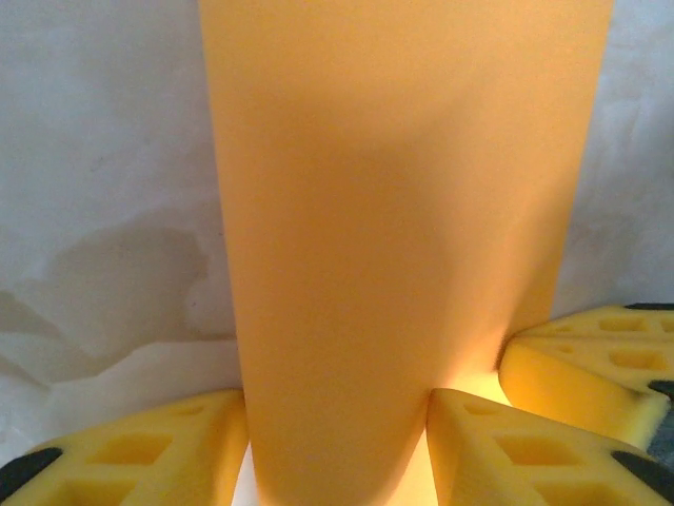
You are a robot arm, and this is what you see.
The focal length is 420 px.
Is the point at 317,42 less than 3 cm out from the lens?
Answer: no
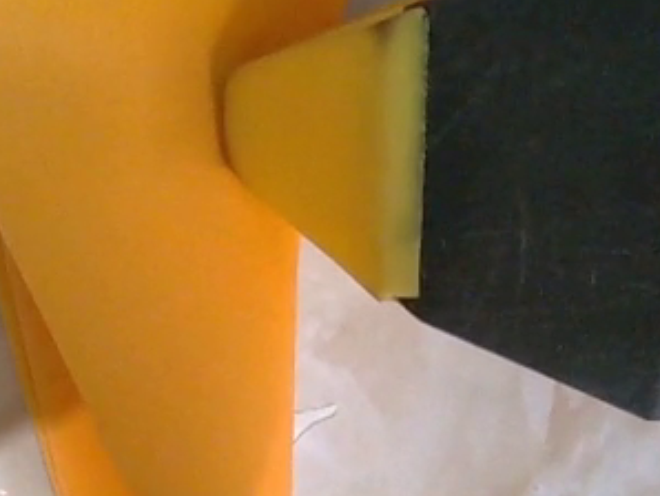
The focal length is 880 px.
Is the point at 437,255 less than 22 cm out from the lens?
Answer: yes
